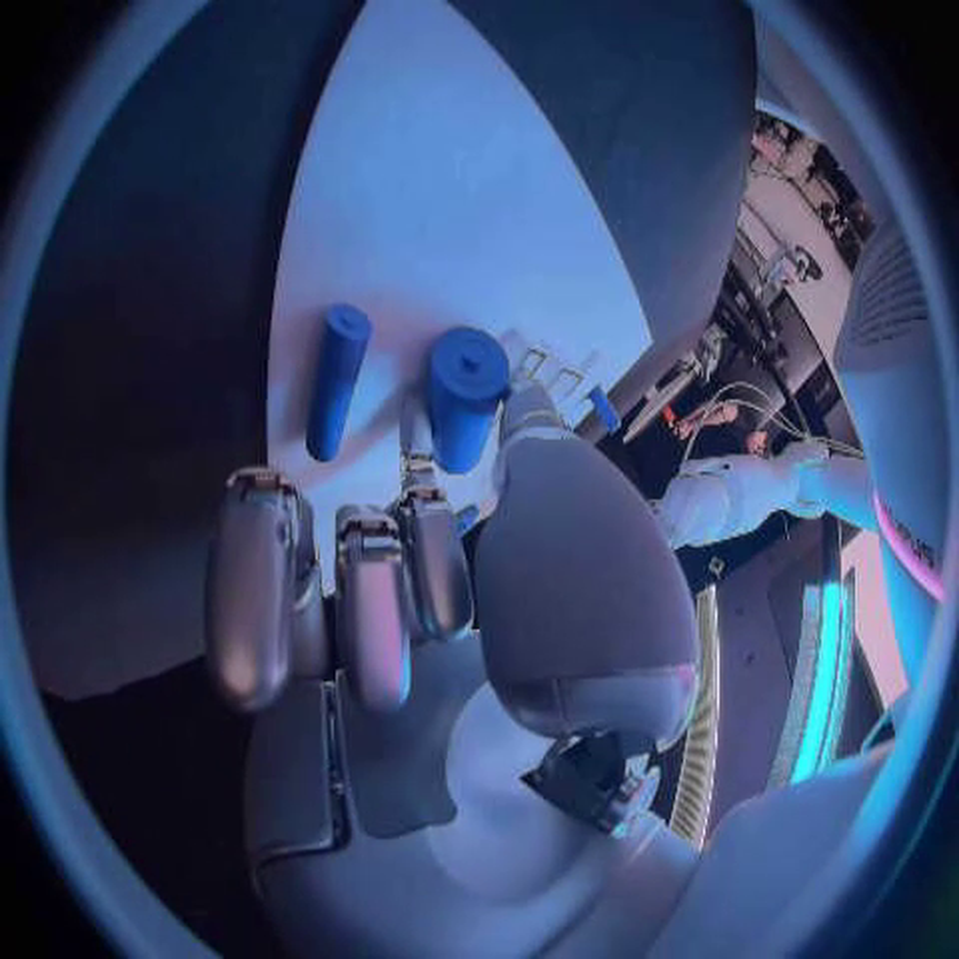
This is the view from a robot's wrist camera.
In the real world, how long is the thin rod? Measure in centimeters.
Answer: 4.9
